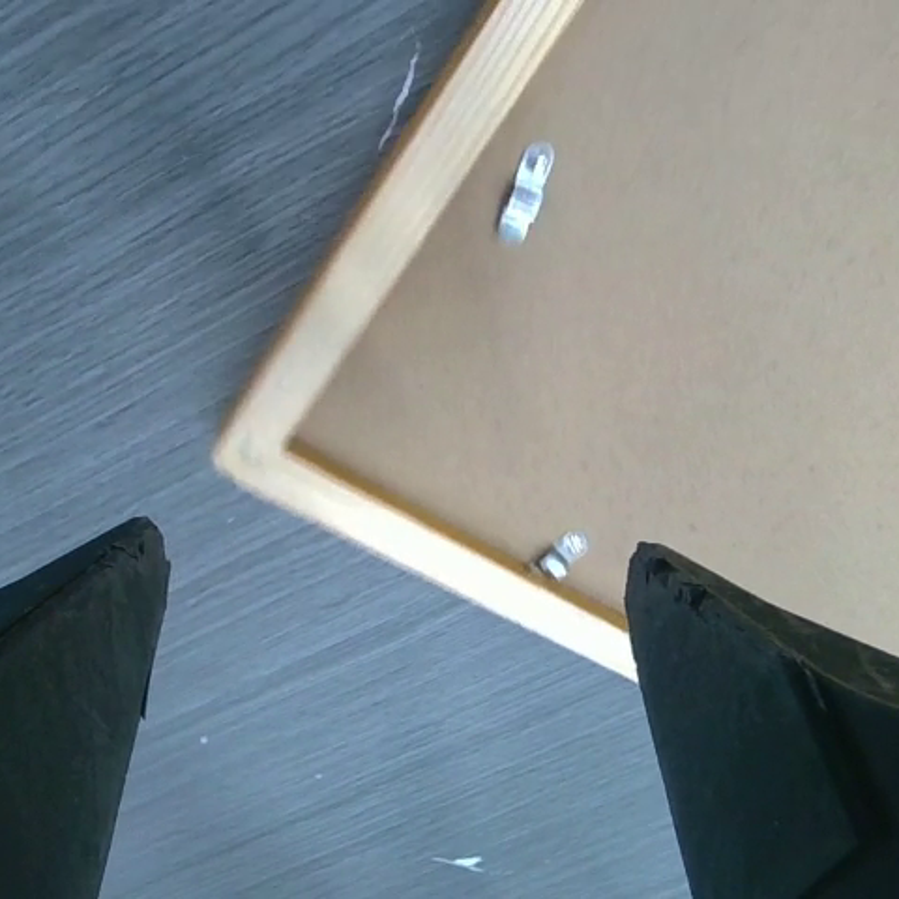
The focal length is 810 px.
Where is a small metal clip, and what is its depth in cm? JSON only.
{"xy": [523, 205], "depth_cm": 20.4}
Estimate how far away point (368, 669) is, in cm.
27.8
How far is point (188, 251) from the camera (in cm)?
20.4
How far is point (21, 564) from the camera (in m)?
0.24
